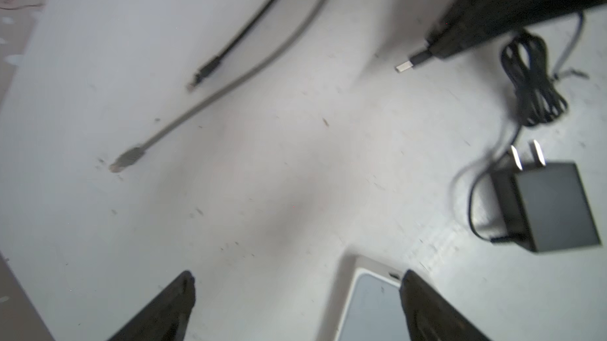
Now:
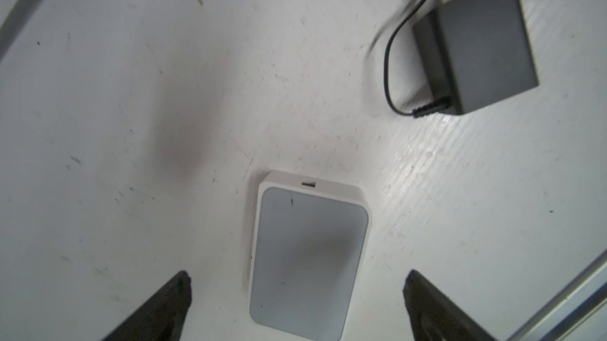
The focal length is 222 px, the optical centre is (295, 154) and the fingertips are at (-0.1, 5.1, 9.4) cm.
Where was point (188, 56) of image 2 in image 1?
[308, 157]
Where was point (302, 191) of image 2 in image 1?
[391, 282]
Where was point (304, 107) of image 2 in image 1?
[394, 211]
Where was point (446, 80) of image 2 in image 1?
[520, 222]
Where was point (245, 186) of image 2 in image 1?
[334, 263]
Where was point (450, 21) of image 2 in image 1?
[525, 182]
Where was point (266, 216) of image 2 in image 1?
[358, 297]
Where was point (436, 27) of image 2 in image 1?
[513, 183]
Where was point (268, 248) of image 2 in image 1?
[355, 325]
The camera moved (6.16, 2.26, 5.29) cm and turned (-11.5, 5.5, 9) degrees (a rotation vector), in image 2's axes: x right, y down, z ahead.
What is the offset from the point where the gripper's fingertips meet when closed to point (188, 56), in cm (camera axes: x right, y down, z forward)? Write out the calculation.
In image 1: (308, 157)
Lens distortion: small
Without the rotation = (308, 157) rotated by (11.5, -5.5, -9) degrees = (283, 112)
Parallax in x = 283 − 188 = 95 px
Pixels from centre = 283 − 295 = -12 px
Depth = (focal length × move right − pixels from centre × move ahead) / parallax = (222 × 6.16 − (-12) × 5.29) / 95 = (1367.52 − (-63.48)) / 95 = 1431 / 95 = 15.1 cm
Right of the camera ≈ -7.3 cm
Down from the camera ≈ -6.2 cm
From the fingertips = (right, down, depth) − fingertips = (-7.3, -6.2, 15.1) − (-0.1, 5.1, 9.4) = (-7.2, -11.3, 5.7) cm
Would the fingertips close on that exact spot? no
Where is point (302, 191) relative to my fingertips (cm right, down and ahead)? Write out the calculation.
In image 1: (391, 282)
Lens distortion: small
Without the rotation = (391, 282) rotated by (11.5, -5.5, -9) degrees = (373, 212)
Parallax in x = 373 − 302 = 71 px
Pixels from centre = 373 − 295 = 78 px
Depth = (focal length × move right − pixels from centre × move ahead) / parallax = (222 × 6.16 − 78 × 5.29) / 71 = (1367.52 − 412.62) / 71 = 954.9 / 71 = 13.4 cm
Right of the camera ≈ 0.4 cm
Down from the camera ≈ 2.1 cm
From the fingertips = (right, down, depth) − fingertips = (0.4, 2.1, 13.4) − (-0.1, 5.1, 9.4) = (0.5, -3.0, 4.0) cm
Would the fingertips close on that exact spot? no
